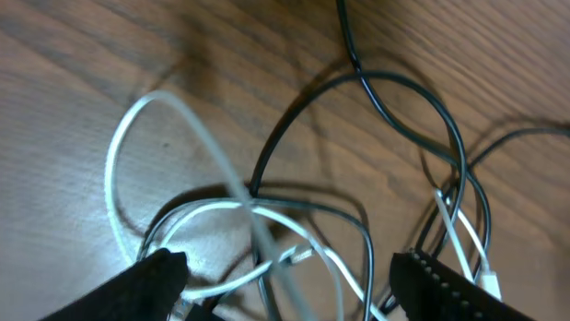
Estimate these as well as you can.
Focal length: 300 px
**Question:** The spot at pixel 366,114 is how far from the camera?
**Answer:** 17.7 centimetres

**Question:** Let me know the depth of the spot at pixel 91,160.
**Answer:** 14.5 centimetres

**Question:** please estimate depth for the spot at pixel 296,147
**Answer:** 17.0 centimetres

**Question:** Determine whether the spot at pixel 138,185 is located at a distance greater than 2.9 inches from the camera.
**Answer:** Yes

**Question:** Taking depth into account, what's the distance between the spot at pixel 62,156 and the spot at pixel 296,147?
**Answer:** 11.5 centimetres

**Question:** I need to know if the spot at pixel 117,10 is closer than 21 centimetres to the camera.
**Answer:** Yes

